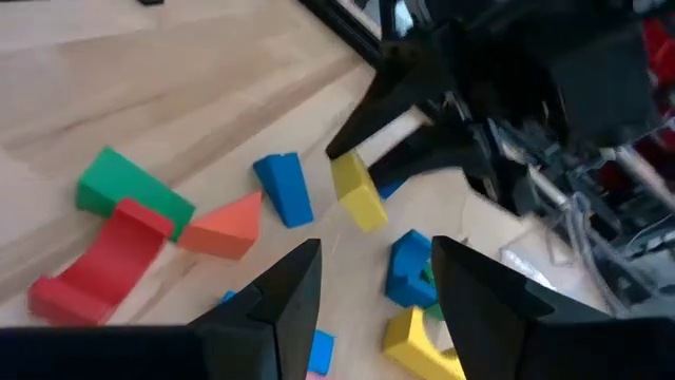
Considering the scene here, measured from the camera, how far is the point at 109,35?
11.05 inches

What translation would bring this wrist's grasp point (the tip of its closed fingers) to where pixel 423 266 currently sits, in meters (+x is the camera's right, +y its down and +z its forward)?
(0.062, 0.048, 0.192)

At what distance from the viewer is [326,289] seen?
0.258 metres

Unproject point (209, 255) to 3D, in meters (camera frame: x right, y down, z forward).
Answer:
(-0.085, 0.042, 0.222)

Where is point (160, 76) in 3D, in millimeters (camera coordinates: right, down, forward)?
(-151, -96, 287)

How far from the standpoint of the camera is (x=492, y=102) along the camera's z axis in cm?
18.7

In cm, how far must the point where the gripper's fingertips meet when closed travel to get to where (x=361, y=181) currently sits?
6.0

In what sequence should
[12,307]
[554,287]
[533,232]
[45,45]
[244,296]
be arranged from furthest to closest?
1. [533,232]
2. [554,287]
3. [45,45]
4. [12,307]
5. [244,296]

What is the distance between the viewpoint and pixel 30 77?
0.222 metres

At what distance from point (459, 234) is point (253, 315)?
0.383 m

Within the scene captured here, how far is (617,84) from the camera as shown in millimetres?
136

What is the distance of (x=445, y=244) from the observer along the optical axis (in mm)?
99

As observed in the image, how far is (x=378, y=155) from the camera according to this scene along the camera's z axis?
0.405m

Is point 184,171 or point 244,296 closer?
point 244,296

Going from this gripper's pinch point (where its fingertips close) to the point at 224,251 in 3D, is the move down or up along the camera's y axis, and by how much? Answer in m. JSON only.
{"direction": "down", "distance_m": 0.021}

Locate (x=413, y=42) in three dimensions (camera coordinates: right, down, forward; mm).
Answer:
(37, -74, 171)

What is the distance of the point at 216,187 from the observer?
25.5cm

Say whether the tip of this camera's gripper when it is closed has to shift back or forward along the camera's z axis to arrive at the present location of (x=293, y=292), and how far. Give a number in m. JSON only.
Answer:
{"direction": "back", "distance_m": 0.038}

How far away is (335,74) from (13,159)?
1.171 feet

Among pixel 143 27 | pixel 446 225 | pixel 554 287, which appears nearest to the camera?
pixel 143 27

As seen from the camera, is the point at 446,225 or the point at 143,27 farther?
the point at 446,225

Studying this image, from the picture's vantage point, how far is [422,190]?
421 mm

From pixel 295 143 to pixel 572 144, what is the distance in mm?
237

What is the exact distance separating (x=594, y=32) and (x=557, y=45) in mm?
13

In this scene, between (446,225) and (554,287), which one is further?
(554,287)

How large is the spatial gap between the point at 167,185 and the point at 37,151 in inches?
2.80

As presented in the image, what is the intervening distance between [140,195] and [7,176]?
0.065m
